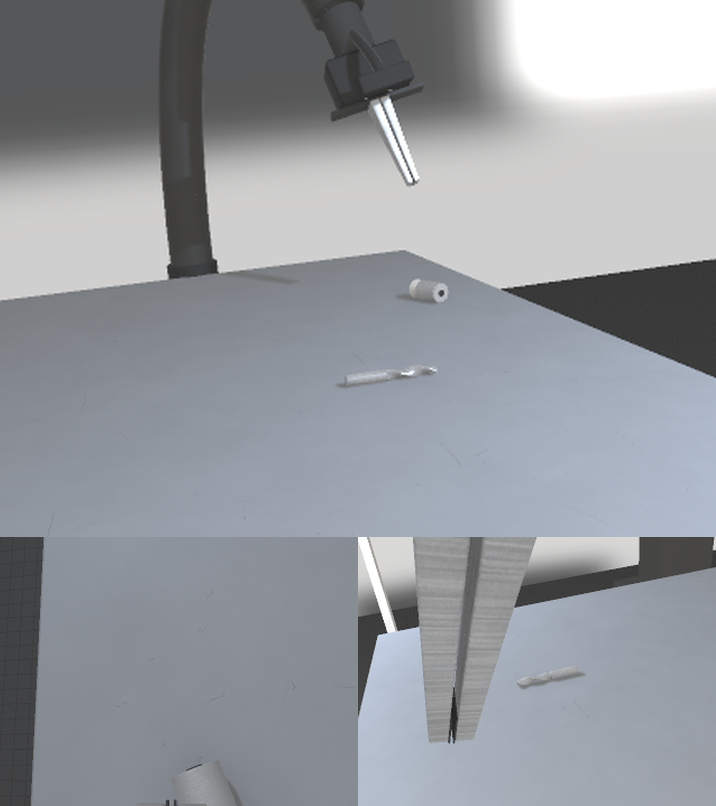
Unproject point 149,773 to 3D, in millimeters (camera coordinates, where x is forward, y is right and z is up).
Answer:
(277, -16, -55)

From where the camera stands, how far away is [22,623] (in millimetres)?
1385

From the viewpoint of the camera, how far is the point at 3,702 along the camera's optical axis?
135.3 cm

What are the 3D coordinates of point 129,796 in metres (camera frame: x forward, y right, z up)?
(0.277, -0.026, -0.067)

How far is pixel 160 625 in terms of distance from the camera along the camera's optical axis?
0.955 ft

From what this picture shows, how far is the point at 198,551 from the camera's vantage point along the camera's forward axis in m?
0.295

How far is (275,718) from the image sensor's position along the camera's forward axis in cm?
26.8

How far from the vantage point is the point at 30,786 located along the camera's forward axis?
1295 mm

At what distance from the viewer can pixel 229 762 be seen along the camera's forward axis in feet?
0.883

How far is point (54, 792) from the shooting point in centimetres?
28.7

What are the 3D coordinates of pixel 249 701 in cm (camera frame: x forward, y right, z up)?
(27.3, 3.7, -1.6)

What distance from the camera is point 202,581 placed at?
291 mm
